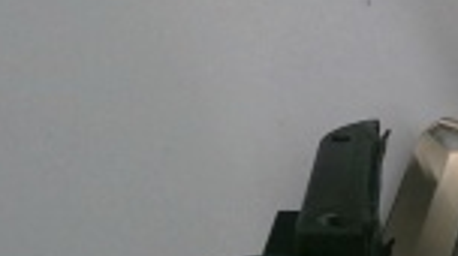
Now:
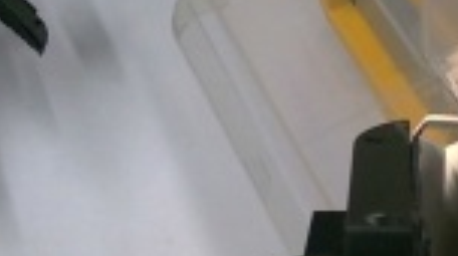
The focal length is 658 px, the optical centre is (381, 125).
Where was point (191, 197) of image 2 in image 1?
out of view
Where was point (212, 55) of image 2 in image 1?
out of view
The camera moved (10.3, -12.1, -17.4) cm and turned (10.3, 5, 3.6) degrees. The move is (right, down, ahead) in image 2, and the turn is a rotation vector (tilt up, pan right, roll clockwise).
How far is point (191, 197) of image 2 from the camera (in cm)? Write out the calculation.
Match in image 1: out of view, so can't triangulate
Estimated depth ≈ 35.7 cm
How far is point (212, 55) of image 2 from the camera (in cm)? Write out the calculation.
Match in image 1: out of view, so can't triangulate
Estimated depth ≈ 16.4 cm
